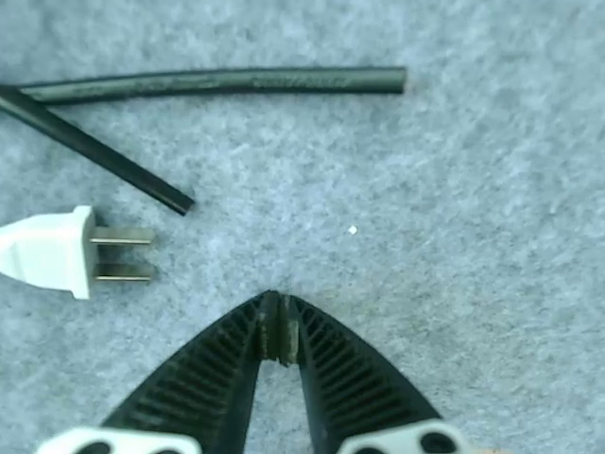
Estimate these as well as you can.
Of point 540,248 and point 387,407, the camera is farther from point 540,248.
The picture puts point 146,122 at a depth of 10.1 centimeters.
The distance from the camera to point 36,199 comes out to 11.1 centimeters.
Point 268,66 and point 409,356 differ in depth, and the closer of them is point 268,66.
The camera is separated from point 381,196 by 10.8 centimeters.
